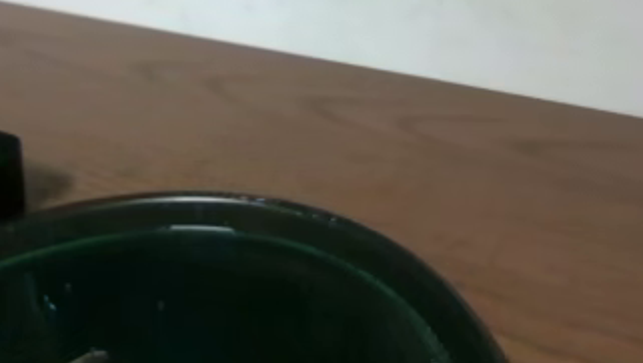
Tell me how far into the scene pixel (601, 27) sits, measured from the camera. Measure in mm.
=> 534 mm from the camera.
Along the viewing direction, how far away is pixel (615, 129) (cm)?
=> Pixel (615, 129) sits about 53.4 cm away.
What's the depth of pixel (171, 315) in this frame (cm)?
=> I'd say 36.5 cm.
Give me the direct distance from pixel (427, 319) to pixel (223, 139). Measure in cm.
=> Estimated: 26.9 cm.
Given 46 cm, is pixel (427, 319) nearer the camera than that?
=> Yes.
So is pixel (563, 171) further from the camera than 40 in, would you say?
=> No.
